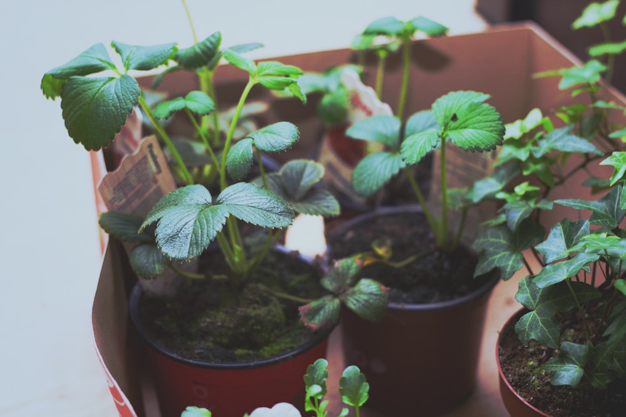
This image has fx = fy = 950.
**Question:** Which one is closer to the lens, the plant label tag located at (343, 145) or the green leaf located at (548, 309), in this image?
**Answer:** the green leaf

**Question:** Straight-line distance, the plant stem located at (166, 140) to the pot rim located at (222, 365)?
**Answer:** 5.3 in

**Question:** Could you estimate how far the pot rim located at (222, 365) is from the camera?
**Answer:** 20.7 in

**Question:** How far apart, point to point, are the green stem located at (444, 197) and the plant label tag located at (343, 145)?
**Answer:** 6.0 in

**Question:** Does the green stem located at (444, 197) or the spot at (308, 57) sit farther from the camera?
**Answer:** the spot at (308, 57)

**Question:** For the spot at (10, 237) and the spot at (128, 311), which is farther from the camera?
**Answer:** the spot at (10, 237)

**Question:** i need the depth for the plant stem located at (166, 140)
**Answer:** 21.7 in

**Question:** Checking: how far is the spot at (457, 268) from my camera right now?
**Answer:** 24.7 in

